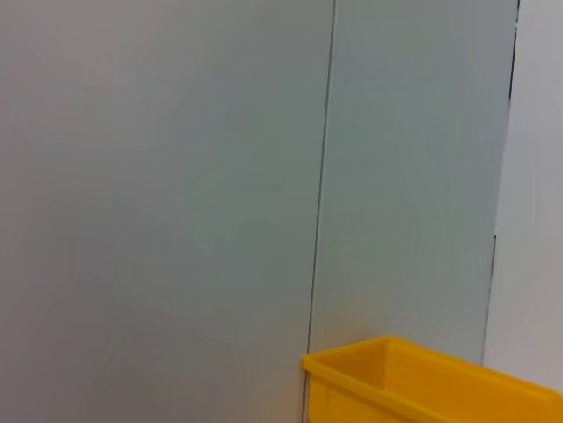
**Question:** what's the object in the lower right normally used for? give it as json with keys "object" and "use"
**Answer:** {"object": "plastic bin", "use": "holding or sorting items"}

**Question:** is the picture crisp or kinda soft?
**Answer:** a bit soft and grainy

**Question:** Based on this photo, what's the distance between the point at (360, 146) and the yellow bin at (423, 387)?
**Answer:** 0.256m

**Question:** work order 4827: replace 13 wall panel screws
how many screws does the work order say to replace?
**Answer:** 13 screws

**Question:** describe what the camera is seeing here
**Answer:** most of the view is plain grey panels with a thin dark seam running between them. a yellow-orange open-topped plastic bin pokes into the lower right corner, and there's a paler white surface along the right edge.

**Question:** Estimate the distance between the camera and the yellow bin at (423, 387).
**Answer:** 0.557m

